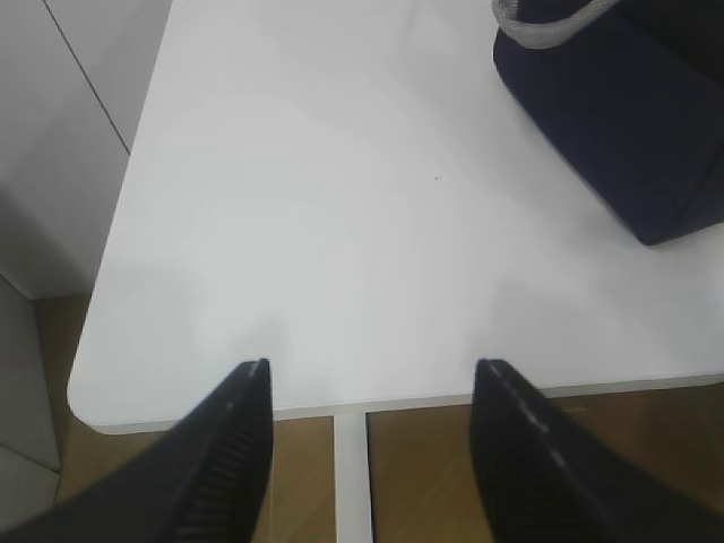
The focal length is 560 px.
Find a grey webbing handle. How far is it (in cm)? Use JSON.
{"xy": [532, 34], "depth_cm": 31.9}
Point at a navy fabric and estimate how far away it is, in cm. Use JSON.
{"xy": [631, 113], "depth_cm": 34.0}
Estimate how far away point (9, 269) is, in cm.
117.6
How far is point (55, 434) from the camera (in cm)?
113.7
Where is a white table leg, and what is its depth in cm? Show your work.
Location: (353, 498)
Endpoints: (335, 478), (367, 477)
Apparent span = √((367 − 335)² + (478 − 477)²) = 32 px
Physical span ≈ 5.5 cm
Depth = focal length × physical span ÷ apparent span = 560 × 5.5 ÷ 32 = 96.2 cm
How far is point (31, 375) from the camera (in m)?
1.167
